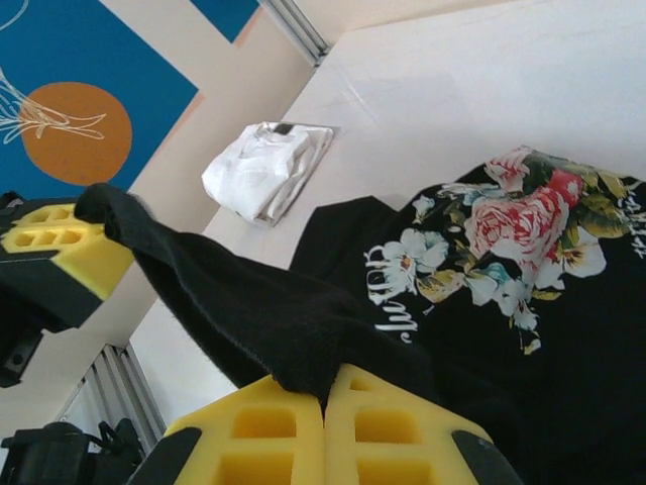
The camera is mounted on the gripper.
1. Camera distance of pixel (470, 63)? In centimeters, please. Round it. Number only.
49
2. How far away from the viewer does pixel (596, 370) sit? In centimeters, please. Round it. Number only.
24
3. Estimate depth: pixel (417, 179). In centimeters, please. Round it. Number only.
45
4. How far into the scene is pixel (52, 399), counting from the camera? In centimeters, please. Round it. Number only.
71
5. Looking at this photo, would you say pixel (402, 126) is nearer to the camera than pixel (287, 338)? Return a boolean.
False
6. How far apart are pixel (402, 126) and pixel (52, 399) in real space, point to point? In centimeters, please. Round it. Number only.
76
